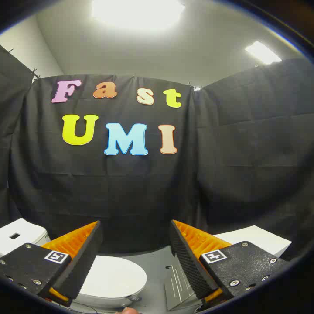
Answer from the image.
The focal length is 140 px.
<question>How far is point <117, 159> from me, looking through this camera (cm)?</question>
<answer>112.7 cm</answer>
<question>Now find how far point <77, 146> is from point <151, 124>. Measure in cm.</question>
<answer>70.1 cm</answer>
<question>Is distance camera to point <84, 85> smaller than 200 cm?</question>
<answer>yes</answer>
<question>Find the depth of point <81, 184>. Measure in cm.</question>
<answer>99.1 cm</answer>
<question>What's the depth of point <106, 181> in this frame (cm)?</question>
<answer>106.1 cm</answer>
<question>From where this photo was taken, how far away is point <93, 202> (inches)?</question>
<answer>39.2 in</answer>
